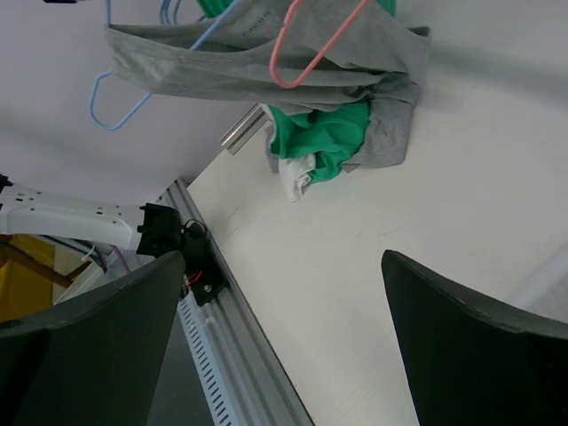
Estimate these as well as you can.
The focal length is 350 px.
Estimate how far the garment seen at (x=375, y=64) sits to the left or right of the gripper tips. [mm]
Probably 125 mm right.

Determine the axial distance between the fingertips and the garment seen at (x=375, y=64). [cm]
Roughly 38.0 cm ahead of the tips.

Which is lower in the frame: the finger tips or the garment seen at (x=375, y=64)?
The finger tips are lower in the frame.

